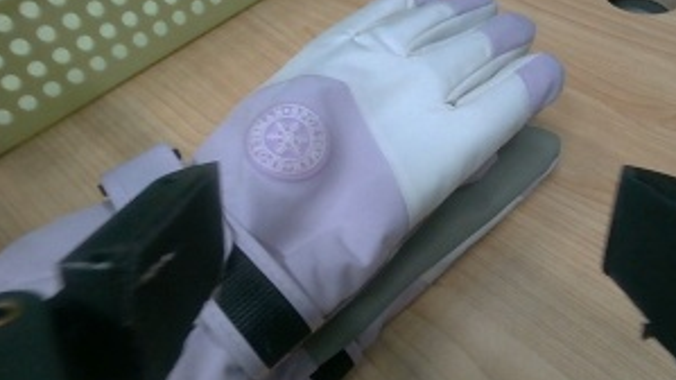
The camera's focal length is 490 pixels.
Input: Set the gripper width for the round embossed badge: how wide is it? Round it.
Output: 3 centimetres
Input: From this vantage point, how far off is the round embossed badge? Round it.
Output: 17 centimetres
